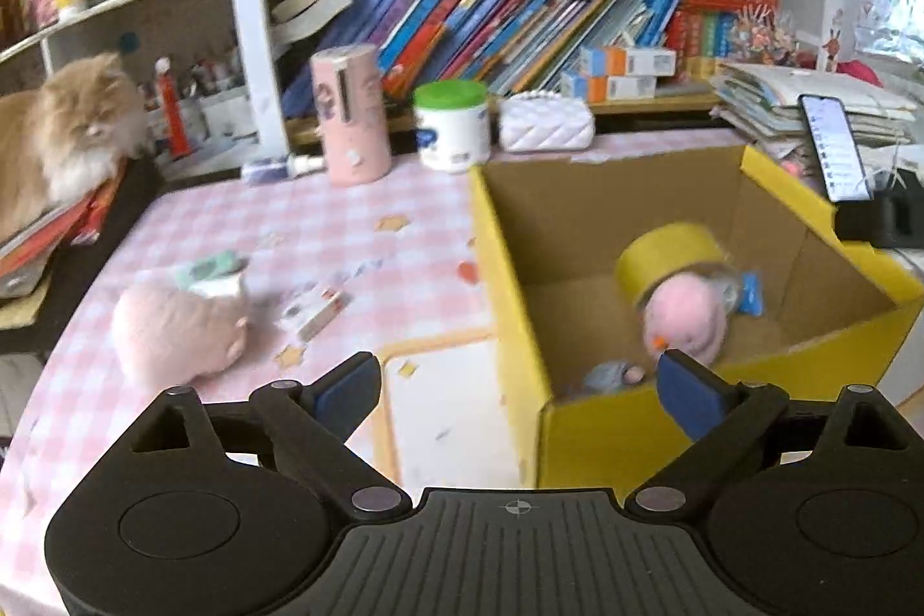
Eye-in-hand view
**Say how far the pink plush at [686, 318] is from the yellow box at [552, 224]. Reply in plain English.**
The estimated distance from the yellow box at [552, 224] to the pink plush at [686, 318] is 140 mm.

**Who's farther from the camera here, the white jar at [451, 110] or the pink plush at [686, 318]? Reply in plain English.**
For the white jar at [451, 110] versus the pink plush at [686, 318], the deeper object is the white jar.

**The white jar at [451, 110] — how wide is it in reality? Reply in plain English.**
Side to side, the width of the white jar at [451, 110] is about 89 mm.

